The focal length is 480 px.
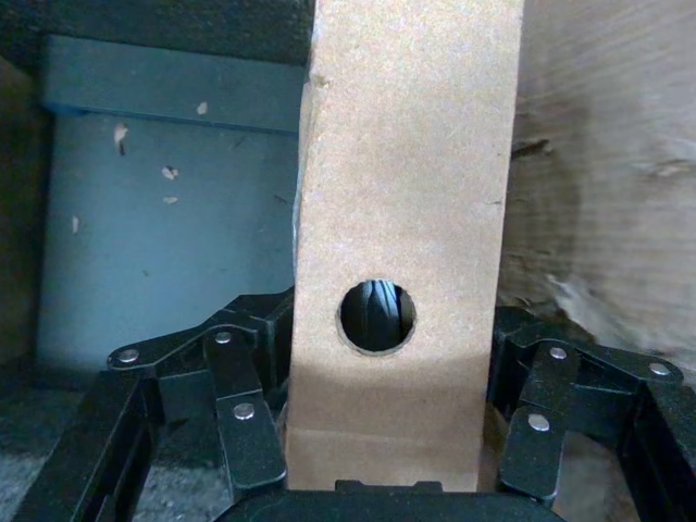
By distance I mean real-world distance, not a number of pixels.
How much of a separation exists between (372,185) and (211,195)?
0.187 metres

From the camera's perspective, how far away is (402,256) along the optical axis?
0.120 metres

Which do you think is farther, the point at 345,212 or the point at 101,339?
the point at 101,339

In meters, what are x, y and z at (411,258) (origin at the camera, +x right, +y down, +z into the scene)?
(0.016, -0.001, 0.120)

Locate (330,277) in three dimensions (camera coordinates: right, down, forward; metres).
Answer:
(-0.005, 0.004, 0.120)

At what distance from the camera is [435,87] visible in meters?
0.116

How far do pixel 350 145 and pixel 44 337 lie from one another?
263 millimetres

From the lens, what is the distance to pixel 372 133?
118 millimetres

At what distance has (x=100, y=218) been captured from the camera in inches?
11.08

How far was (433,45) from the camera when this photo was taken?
11.6cm

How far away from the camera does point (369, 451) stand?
0.123 m

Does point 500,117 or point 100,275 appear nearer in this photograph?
point 500,117

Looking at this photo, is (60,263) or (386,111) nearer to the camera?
(386,111)

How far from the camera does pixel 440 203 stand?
0.389 feet

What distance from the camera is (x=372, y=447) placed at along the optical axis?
0.123 m

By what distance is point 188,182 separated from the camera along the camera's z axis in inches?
11.06

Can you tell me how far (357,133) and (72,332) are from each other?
251 millimetres

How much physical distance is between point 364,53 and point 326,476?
0.356 feet

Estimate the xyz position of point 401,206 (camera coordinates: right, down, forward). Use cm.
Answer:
(1.3, -1.4, 11.9)

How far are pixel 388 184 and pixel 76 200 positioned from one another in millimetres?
238

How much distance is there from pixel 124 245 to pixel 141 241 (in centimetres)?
1.1
